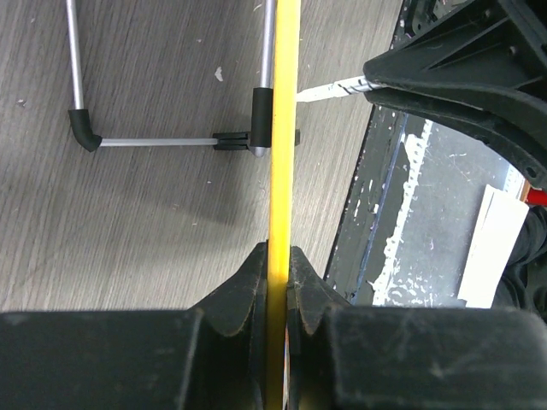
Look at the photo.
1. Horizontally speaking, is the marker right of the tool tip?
yep
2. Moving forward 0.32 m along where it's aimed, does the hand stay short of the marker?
nope
